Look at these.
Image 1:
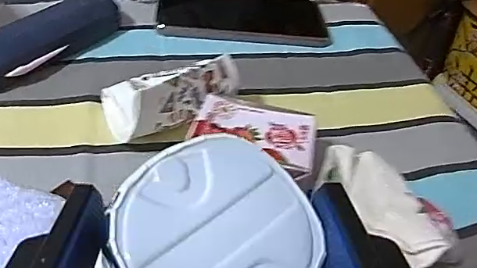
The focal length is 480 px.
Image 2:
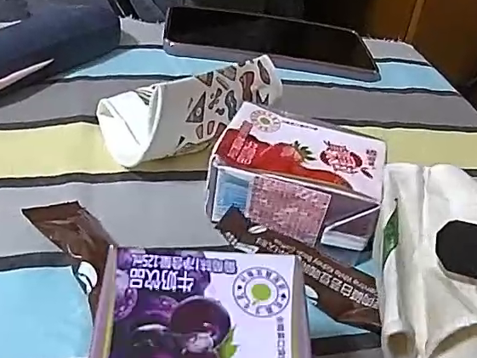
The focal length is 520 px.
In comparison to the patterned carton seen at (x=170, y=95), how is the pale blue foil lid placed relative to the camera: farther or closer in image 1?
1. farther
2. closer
2
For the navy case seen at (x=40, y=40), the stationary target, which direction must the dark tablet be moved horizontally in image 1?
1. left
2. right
1
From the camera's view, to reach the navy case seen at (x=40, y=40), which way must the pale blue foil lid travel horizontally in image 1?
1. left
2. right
1
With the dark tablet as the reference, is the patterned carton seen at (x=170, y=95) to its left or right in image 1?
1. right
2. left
2
